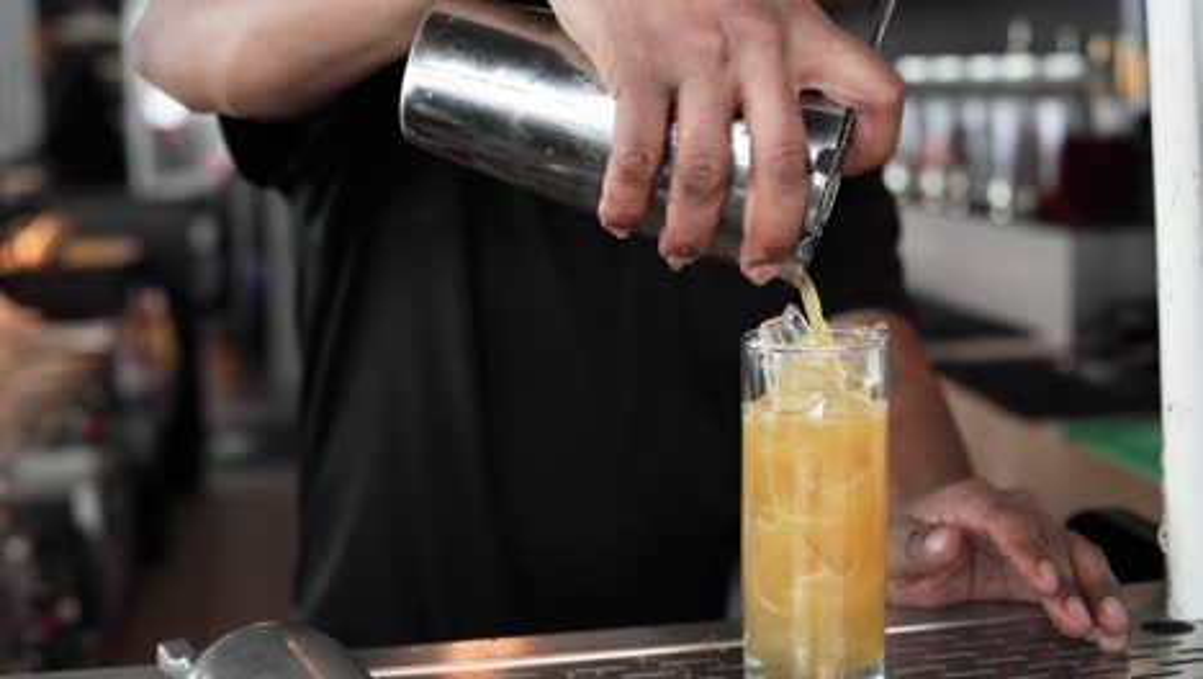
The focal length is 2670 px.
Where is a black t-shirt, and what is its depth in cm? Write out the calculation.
Pixel: (512, 389)
Opposite edges: (224, 127), (739, 528)
Span in pixels = √((739 - 224)² + (528 - 127)²) = 653 px
Real span ≈ 34.0 cm
Distance = focal length · real span / span in pixels = 2670 · 34.0 / 653 = 139.0 cm
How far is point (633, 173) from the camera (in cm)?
97.8
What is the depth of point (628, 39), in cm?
98.3
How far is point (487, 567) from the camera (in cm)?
140.2
